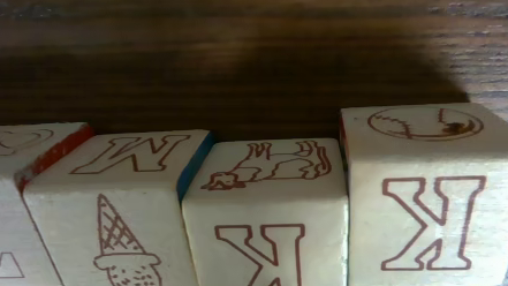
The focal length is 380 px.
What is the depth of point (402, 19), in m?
0.077
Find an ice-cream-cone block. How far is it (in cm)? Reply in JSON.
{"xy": [103, 200], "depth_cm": 6.8}
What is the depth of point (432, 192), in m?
0.063
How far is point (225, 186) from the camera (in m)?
0.070
